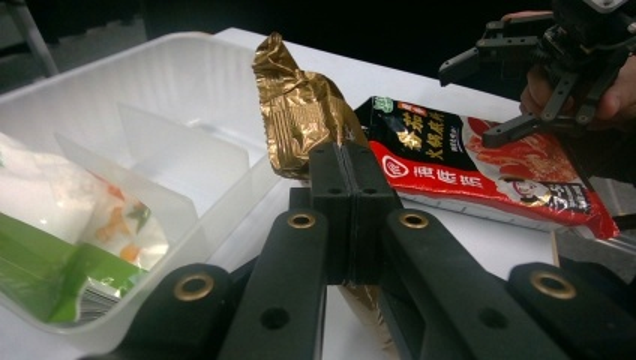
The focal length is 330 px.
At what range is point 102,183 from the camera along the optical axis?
17.8 centimetres

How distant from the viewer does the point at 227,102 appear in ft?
1.07

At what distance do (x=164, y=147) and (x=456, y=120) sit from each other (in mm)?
295

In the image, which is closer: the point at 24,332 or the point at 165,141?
the point at 24,332

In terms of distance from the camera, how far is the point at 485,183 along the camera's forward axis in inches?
10.98

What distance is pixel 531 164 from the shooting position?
0.29 meters

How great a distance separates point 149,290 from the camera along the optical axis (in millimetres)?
175

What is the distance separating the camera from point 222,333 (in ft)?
0.18

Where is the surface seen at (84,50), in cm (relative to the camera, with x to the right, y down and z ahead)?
(-139.1, -77.7, 192.5)

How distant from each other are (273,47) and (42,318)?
16.4 cm

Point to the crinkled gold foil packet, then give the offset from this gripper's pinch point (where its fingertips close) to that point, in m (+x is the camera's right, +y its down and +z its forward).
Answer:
(300,113), offset (-0.012, -0.023, 0.026)

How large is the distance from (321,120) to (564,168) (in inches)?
10.58

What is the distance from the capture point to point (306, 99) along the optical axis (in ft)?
0.45

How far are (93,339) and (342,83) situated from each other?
1.298 feet

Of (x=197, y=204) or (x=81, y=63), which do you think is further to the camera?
(x=81, y=63)

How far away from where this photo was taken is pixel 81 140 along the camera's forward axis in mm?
252

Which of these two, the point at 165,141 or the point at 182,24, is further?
the point at 182,24

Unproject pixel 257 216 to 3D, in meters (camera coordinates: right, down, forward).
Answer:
(-0.051, 0.030, 0.271)
